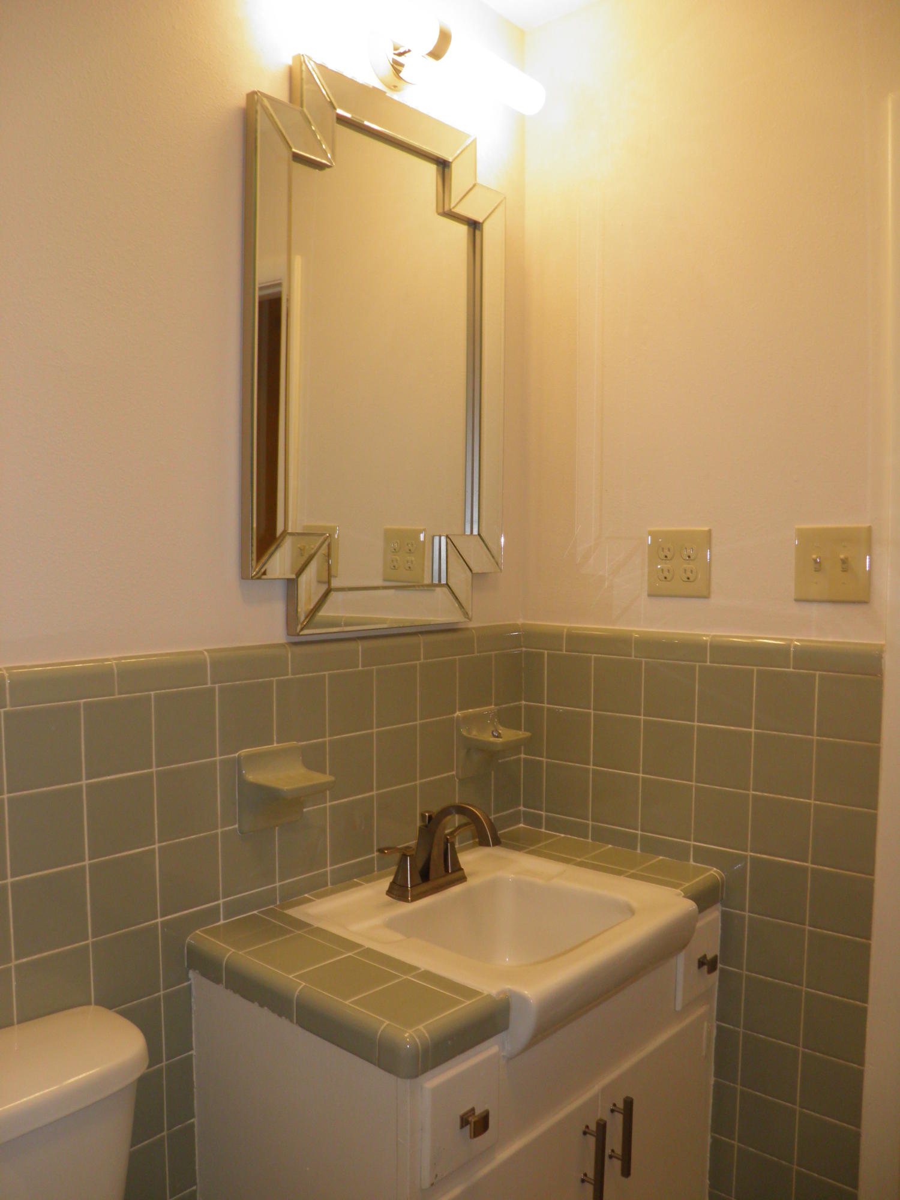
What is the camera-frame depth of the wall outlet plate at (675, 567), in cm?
178.4
